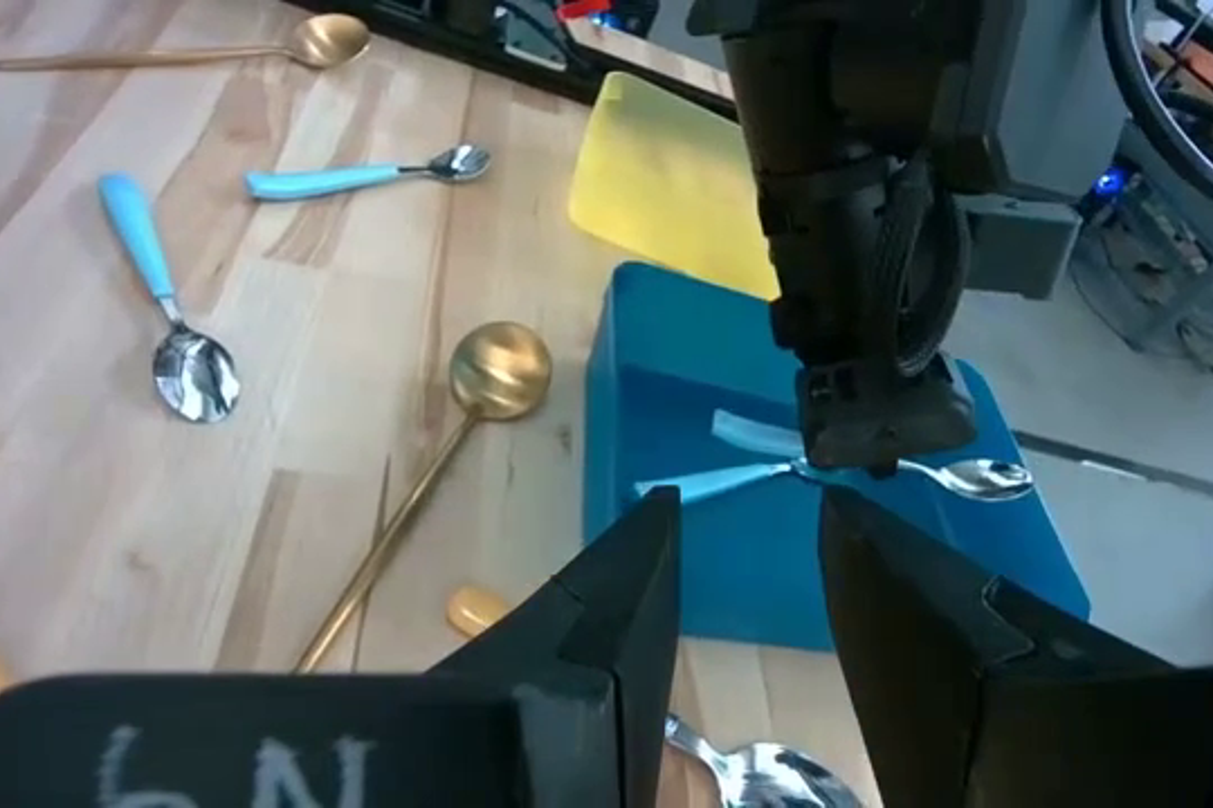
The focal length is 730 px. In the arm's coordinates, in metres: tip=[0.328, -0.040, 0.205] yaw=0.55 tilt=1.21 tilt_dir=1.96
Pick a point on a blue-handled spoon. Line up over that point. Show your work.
Blue-handled spoon: at (194, 371)
Spot straight below the gripper: below the image
Offset right in the image ≈ -0.164 m
Offset up in the image ≈ 0.167 m
Image right, in the arm's axes = (cos(yaw), sin(yaw)) = (cos(0.55), sin(0.55)) = (0.853, 0.523)
Image up, in the arm's axes = (-sin(yaw), cos(yaw)) = (-0.523, 0.853)
Move = offset right × image right + offset up × image up = -0.164 × (0.853, 0.523) + 0.167 × (-0.523, 0.853) = (-0.227, 0.057) m
Goal = tip + move = (0.328, -0.040) + (-0.227, 0.057) = (0.101, 0.017) m
Length of the move = √((-0.227)² + 0.057²) = 0.234 m
Lined up before the move (within 0.02 m)? 0.234 ≥ 0.02, so no
